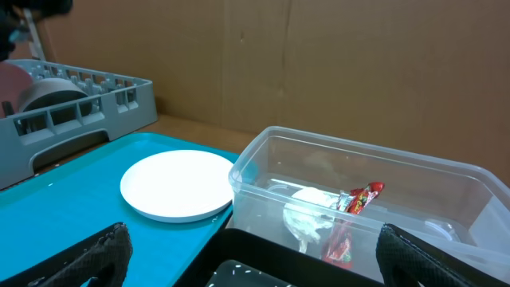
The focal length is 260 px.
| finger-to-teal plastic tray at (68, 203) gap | 39cm. |
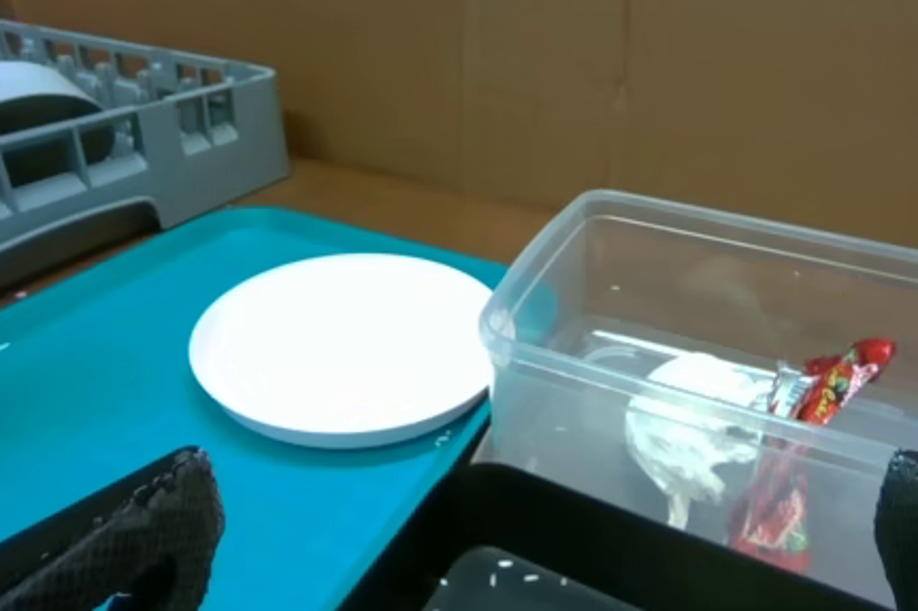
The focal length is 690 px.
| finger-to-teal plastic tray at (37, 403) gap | 39cm. |
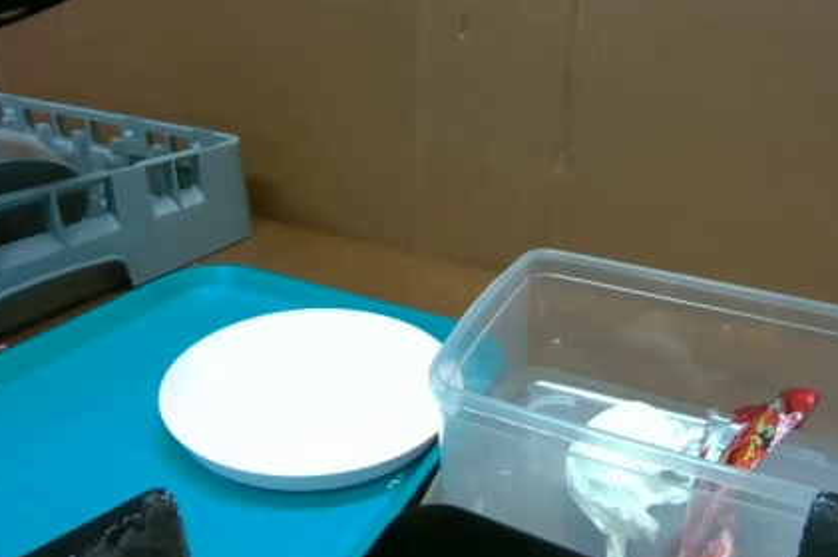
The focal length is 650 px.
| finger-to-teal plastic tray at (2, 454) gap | 39cm. |
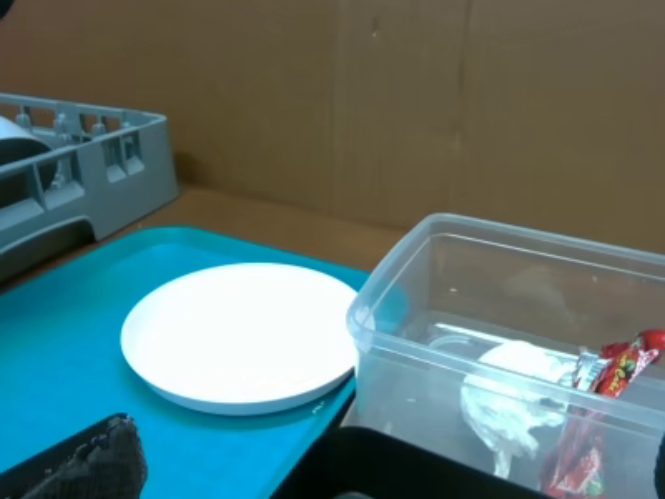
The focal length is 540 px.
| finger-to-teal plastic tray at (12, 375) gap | 39cm. |
